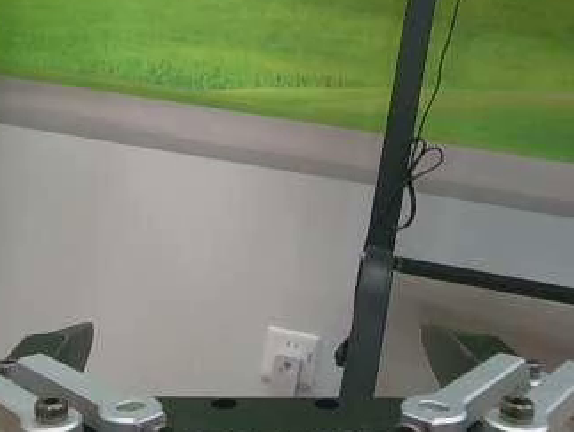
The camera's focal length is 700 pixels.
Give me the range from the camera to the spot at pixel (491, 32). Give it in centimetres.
114.2cm
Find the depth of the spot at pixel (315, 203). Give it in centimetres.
115.1cm
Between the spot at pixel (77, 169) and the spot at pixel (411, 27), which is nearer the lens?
The spot at pixel (411, 27)
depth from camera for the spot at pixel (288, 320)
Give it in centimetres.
115.0cm
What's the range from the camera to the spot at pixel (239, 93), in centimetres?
116.3cm
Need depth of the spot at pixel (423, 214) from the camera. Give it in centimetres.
114.6cm
